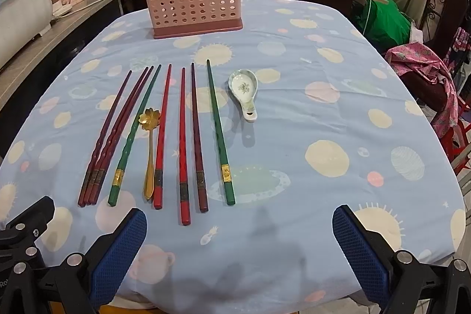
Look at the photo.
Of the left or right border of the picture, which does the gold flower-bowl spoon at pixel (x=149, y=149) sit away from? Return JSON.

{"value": "right"}

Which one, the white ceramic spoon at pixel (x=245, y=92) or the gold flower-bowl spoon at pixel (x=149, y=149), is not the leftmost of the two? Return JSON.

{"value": "the white ceramic spoon"}

